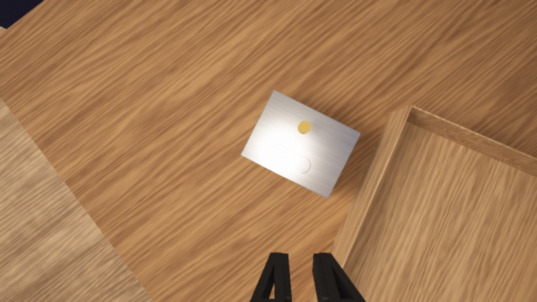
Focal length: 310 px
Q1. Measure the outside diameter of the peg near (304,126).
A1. ~0.5 in

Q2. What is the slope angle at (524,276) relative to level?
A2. ~90 deg

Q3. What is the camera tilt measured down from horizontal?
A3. ~89 deg

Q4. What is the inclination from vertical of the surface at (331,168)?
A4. ~90 deg

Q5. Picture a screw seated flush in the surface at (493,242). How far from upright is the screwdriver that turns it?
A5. ~0 deg

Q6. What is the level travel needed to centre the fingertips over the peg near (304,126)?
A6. ~2.8 in

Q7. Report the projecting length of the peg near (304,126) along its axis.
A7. ~0.6 in

